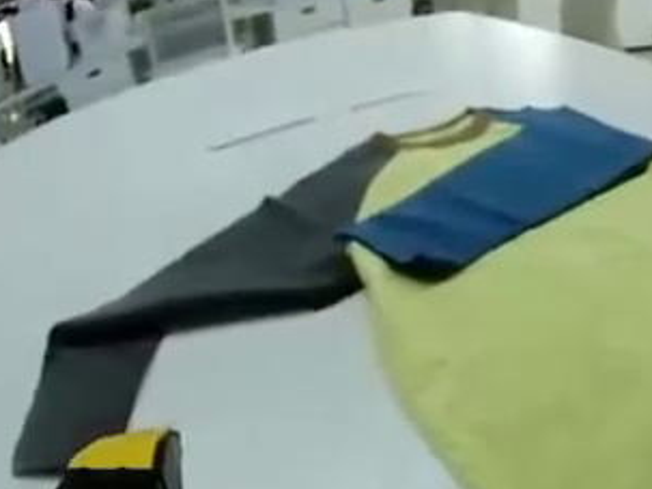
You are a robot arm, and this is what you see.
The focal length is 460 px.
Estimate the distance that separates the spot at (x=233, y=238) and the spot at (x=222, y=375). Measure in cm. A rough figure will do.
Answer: Roughly 13 centimeters.
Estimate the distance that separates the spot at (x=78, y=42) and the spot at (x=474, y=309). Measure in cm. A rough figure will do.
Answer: Roughly 252 centimeters.
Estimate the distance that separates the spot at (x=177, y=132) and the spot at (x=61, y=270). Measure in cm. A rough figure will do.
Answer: Roughly 30 centimeters.
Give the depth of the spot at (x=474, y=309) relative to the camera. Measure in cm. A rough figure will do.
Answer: Around 25 centimeters.
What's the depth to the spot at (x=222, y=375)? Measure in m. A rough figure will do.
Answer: Close to 0.25 meters.
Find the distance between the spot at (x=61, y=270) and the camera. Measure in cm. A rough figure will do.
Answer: Its depth is about 38 centimeters.
